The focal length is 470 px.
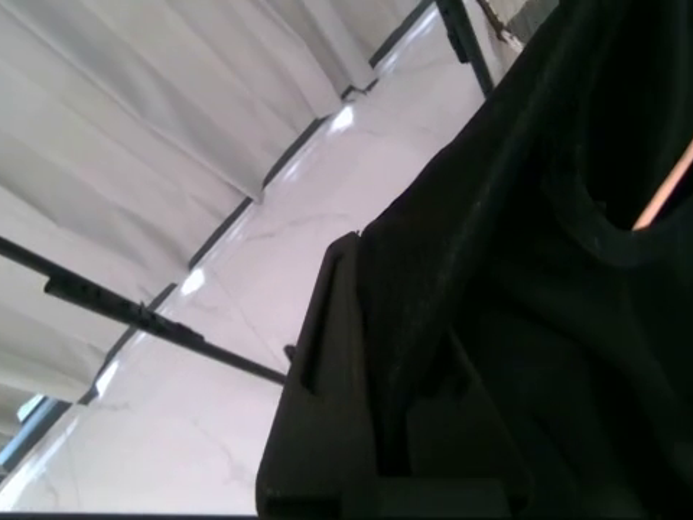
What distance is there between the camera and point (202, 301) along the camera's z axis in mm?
1556

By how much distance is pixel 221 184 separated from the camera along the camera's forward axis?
1.575 metres

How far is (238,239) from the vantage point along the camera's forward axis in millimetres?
1610

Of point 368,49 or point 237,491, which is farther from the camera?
point 368,49

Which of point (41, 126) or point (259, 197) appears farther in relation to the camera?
point (259, 197)

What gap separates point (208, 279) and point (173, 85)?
0.627 m

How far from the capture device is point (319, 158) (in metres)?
1.606

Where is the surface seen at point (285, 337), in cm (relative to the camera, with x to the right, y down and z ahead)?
(-17.5, 21.9, 132.0)

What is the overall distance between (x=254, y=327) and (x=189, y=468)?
1.399 ft

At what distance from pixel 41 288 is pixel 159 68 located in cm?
74.6

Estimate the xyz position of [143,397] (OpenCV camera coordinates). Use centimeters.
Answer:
(-65.7, 44.7, 148.0)

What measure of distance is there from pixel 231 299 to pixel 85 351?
56.6 cm

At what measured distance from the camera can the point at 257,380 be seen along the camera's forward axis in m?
1.299

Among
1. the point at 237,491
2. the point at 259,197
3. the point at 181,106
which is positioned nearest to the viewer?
the point at 237,491

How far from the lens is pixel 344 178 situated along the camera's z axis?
150.3cm

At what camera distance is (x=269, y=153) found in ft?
5.338

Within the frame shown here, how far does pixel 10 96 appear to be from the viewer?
3.648ft

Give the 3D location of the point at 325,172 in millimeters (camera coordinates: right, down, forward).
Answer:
(-72, -288, 1556)

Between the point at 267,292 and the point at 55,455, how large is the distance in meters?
0.966

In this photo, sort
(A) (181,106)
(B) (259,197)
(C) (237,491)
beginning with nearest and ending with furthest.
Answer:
1. (C) (237,491)
2. (A) (181,106)
3. (B) (259,197)

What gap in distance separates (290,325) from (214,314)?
1.046 feet

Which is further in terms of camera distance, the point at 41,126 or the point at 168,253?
the point at 168,253

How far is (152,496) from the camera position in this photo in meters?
1.284
